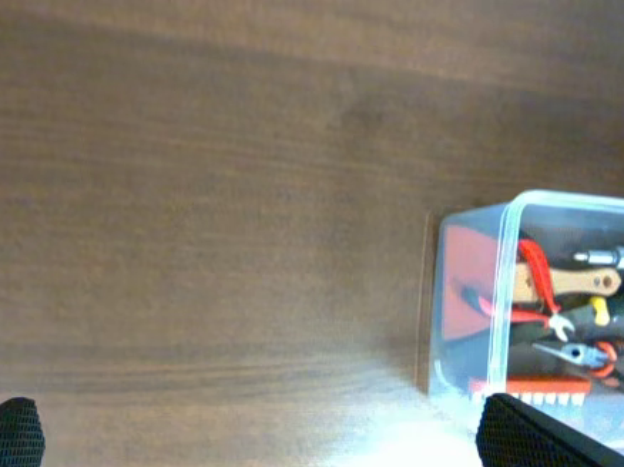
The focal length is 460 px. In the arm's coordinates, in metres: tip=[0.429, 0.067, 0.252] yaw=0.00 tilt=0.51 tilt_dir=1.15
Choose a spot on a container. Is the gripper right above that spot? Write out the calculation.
Container: pixel (469, 362)
Spot straight below the gripper: (183, 303)
Error right in the image: about 0.214 m
Error up in the image: about -0.044 m
Image right, in the arm's axes = (cos(yaw), sin(yaw)) = (cos(0.00), sin(0.00)) = (1.000, 0.000)
Image up, in the arm's axes = (-sin(yaw), cos(yaw)) = (0.000, 1.000)
Move = error right * image right + error up * image up = 0.214 * (1.000, 0.000) + (-0.044) * (0.000, 1.000) = (0.214, -0.044) m
New position = tip + move = (0.429, 0.067) + (0.214, -0.044) = (0.643, 0.023) m
Distance to move = sqrt(0.214^2 + (-0.044)^2) = 0.218 m
Lined up (within 0.02 m)? 0.218 >= 0.02, so no
